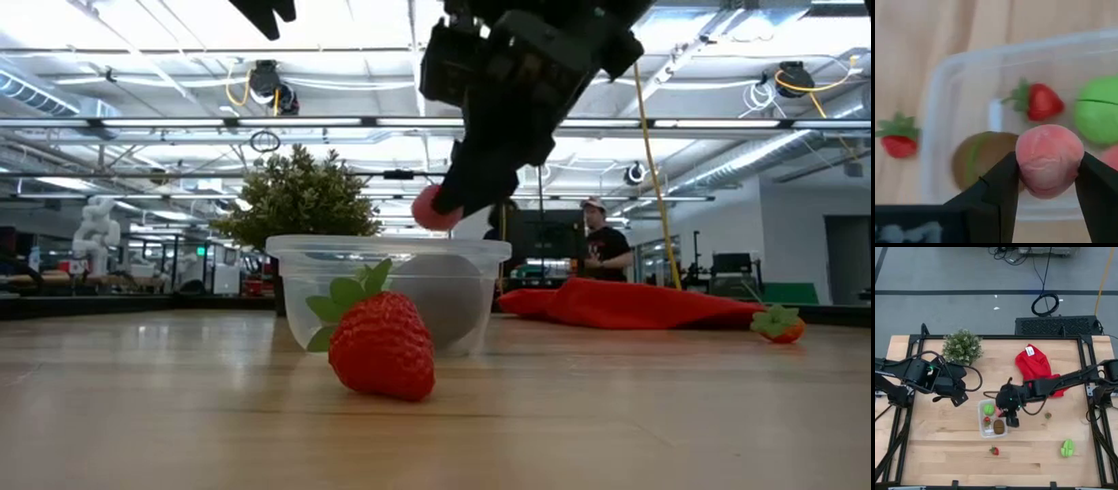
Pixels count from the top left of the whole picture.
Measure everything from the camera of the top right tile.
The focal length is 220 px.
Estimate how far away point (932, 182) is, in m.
0.21
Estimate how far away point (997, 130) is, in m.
0.20
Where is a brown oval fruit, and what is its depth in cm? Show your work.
Pixel: (985, 155)
Edges: (953, 175), (1004, 132)
Span in the image = sqrt((1004 - 953)^2 + (175 - 132)^2) = 67 px
Physical span ≈ 4.9 cm
Depth = focal length * physical span / span in the image = 220 * 4.9 / 67 = 16.1 cm
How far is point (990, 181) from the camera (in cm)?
7.2
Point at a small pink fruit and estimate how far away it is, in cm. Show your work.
Pixel: (1049, 160)
Edges: (1042, 124), (1060, 193)
Span in the image = sqrt((1060 - 1042)^2 + (193 - 124)^2) = 71 px
Physical span ≈ 3.2 cm
Depth = focal length * physical span / span in the image = 220 * 3.2 / 71 = 9.9 cm
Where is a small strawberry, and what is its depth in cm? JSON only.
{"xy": [1040, 101], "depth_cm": 17.3}
